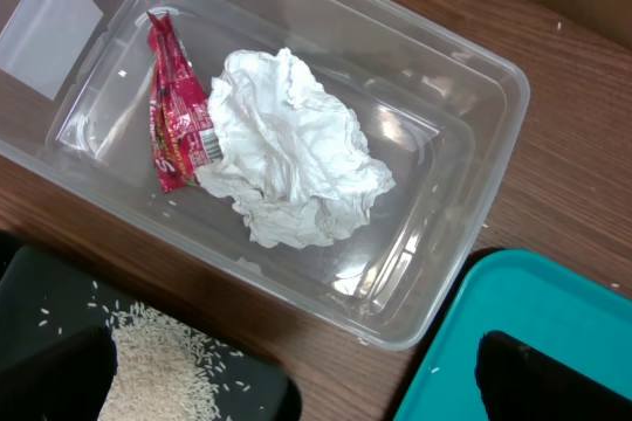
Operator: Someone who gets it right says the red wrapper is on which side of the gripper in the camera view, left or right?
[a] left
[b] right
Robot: a
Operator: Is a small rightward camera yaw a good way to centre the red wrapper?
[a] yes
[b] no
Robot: b
